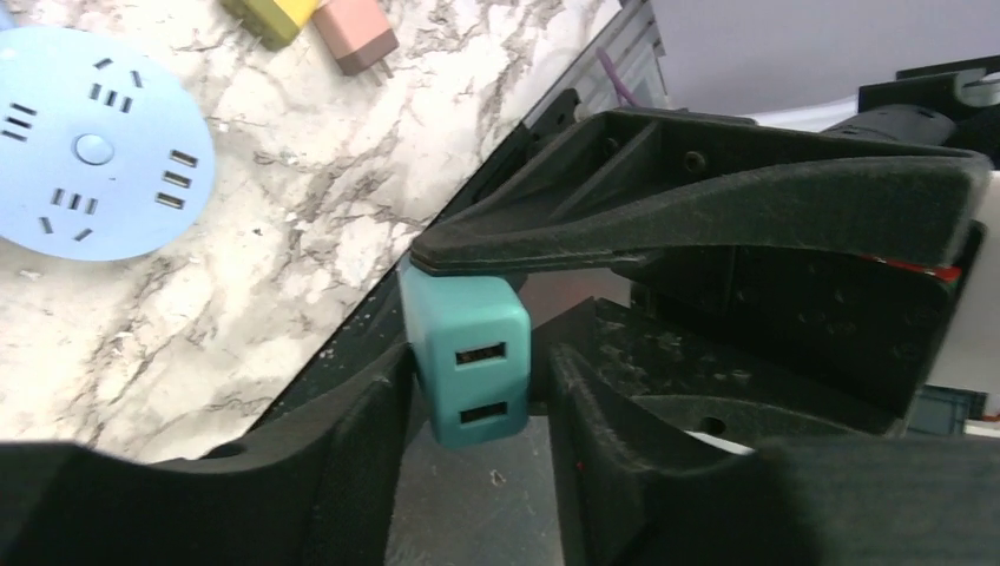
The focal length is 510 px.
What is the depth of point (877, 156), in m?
0.105
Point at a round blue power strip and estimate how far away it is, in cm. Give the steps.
Position in the image: (94, 142)
Edges: (107, 38), (107, 260)
Apparent size = 260 − 38 = 222 px
Real size ≈ 10.6 cm
Distance from the camera = focal length × real size / apparent size = 510 × 10.6 / 222 = 24.4 cm
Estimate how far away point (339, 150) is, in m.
0.369
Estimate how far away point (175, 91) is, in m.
0.265
